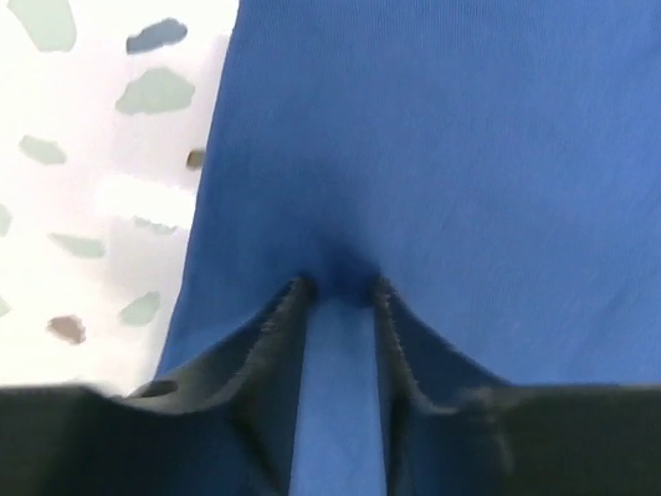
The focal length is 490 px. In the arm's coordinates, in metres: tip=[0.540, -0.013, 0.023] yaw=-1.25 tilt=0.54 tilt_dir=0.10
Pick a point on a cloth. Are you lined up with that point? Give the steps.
Cloth: pixel (472, 110)
Spot straight below the gripper: (341, 279)
Offset right in the image ≈ 0.037 m
Offset up in the image ≈ 0.052 m
Image right, in the arm's axes = (cos(yaw), sin(yaw)) = (cos(-1.25), sin(-1.25)) = (0.315, -0.949)
Image up, in the arm's axes = (-sin(yaw), cos(yaw)) = (0.949, 0.315)
Move = offset right × image right + offset up × image up = 0.037 × (0.315, -0.949) + 0.052 × (0.949, 0.315) = (0.061, -0.019) m
New position = tip + move = (0.540, -0.013) + (0.061, -0.019) = (0.601, -0.032) m
Length of the move = √(0.061² + (-0.019)²) = 0.064 m
Lined up (within 0.02 m)? 0.064 ≥ 0.02, so no
